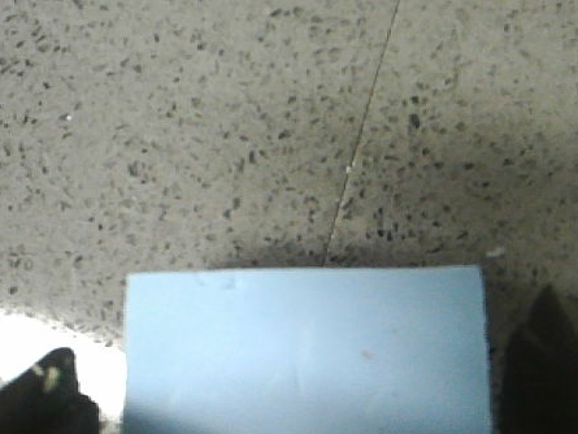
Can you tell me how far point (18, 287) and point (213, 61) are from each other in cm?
8.0

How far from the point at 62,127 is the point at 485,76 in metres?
0.116

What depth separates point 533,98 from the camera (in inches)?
6.74

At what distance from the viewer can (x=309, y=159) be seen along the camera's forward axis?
0.172 meters

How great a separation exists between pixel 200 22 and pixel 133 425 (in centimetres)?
11.4

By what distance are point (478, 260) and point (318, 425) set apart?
0.079m

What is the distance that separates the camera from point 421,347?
0.347 feet

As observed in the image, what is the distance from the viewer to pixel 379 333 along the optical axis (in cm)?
10.6

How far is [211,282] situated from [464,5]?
114mm

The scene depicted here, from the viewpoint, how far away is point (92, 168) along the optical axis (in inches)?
6.86

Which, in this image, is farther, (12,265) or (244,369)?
(12,265)

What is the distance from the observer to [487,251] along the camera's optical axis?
0.166m

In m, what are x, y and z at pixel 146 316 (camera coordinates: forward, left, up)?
(0.108, 0.024, -0.017)

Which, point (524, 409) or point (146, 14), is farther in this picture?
point (146, 14)

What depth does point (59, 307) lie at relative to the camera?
0.170 metres

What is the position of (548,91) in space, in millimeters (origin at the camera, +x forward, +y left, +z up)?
(171, -69, 33)

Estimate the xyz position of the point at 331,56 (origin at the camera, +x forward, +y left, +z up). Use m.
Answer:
(0.175, -0.012, 0.044)

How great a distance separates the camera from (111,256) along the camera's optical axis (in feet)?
0.560

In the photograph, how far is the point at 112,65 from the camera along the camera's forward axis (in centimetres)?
17.8
